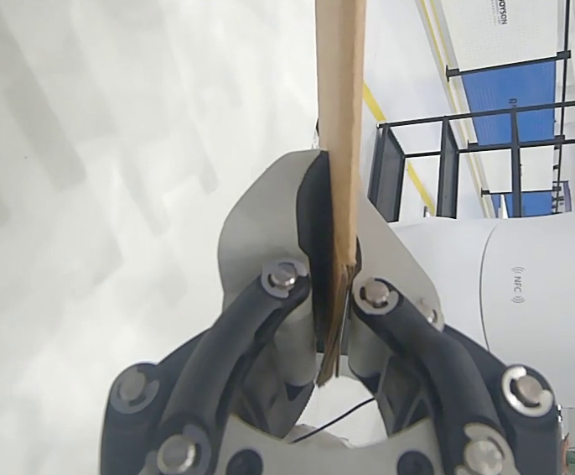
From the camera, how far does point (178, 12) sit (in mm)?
264

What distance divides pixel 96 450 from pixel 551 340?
0.38 meters

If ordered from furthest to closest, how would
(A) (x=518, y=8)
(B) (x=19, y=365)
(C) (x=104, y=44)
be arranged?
(A) (x=518, y=8) > (C) (x=104, y=44) > (B) (x=19, y=365)

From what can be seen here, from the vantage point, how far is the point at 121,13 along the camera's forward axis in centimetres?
22.8

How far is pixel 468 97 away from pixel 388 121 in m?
1.90

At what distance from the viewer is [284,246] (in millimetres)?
105

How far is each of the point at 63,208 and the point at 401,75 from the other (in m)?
2.67

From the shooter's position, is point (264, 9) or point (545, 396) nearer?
point (545, 396)

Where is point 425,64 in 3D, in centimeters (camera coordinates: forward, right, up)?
(296.6, 109.3, 137.5)

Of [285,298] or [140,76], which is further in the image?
[140,76]

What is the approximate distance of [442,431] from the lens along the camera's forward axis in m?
0.07

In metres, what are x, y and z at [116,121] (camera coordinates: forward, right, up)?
(0.230, -0.097, 0.066)

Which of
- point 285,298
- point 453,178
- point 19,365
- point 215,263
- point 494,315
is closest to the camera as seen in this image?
point 285,298

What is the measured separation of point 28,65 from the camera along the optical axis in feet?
0.62

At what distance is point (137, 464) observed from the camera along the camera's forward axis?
0.07 meters

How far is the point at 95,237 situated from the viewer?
22.4 cm

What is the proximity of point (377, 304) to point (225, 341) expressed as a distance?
0.03m

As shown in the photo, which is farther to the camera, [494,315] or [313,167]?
[494,315]

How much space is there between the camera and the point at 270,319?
87 mm

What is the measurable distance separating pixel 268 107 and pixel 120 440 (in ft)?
1.08

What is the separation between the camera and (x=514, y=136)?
182.7 cm

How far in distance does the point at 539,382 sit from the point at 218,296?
10.21 inches

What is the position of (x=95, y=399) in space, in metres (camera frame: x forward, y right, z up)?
(0.227, -0.099, -0.084)
